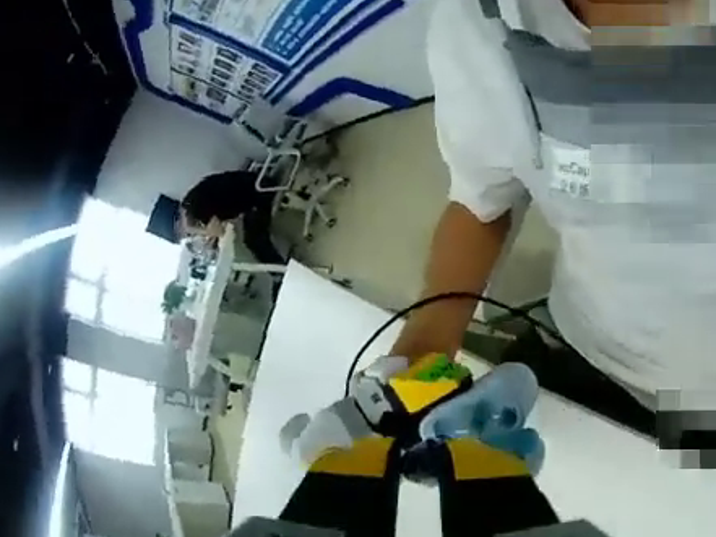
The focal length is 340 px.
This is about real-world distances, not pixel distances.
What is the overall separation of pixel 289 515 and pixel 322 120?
3244mm

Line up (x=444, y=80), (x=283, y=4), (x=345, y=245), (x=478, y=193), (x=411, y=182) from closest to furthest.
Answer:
(x=444, y=80) < (x=478, y=193) < (x=283, y=4) < (x=411, y=182) < (x=345, y=245)

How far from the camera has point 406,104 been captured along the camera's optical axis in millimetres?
2136

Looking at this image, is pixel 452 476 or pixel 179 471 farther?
pixel 179 471

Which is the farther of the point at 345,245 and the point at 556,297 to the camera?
the point at 345,245

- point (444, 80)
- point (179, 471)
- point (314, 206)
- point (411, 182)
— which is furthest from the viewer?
point (179, 471)

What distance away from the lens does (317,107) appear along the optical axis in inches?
105.33

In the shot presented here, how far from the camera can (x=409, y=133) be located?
209.1 cm

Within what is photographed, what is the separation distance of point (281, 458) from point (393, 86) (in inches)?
80.96

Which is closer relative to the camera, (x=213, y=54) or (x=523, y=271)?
(x=523, y=271)

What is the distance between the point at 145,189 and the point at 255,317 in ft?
8.041

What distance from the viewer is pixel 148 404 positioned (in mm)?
4051

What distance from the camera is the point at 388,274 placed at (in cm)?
185.7

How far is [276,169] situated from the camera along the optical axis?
2395mm

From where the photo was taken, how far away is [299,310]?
0.787 m

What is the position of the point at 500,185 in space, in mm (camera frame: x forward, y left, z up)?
(323, -144, 87)

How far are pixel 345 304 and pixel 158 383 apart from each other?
479.7 cm

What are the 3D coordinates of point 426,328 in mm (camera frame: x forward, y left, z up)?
(337, -68, -61)

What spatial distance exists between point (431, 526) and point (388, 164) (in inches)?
83.11

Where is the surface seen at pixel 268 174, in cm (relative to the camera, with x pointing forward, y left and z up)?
(234.9, 65.7, 66.9)

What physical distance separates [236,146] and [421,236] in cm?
346.7

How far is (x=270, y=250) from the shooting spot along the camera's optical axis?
2.546m

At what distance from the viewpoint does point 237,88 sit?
105.69 inches
